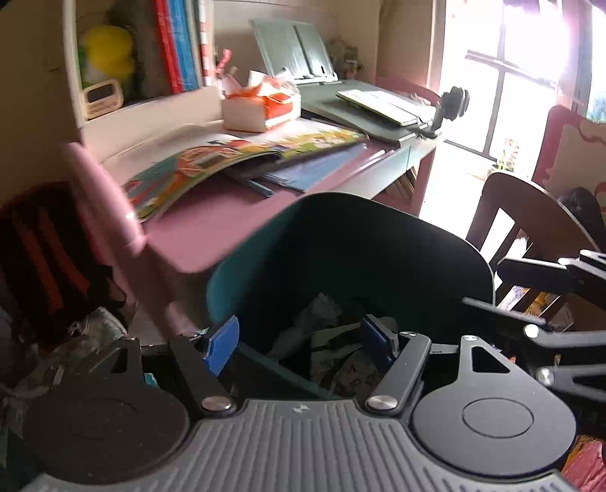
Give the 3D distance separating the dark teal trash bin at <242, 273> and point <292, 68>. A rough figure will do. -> Roughly 70 centimetres.
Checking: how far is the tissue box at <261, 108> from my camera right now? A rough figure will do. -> About 40 centimetres.
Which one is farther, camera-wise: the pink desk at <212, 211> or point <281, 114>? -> It's point <281, 114>.
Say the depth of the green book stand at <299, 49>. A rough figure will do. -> I'd say 70 centimetres.
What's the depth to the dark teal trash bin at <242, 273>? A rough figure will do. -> Somewhere near 25 centimetres.
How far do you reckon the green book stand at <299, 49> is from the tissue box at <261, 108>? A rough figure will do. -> My estimate is 49 centimetres.
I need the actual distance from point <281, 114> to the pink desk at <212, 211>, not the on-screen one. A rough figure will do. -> Estimated: 26 centimetres.
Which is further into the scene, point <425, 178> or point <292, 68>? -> Point <425, 178> is further.
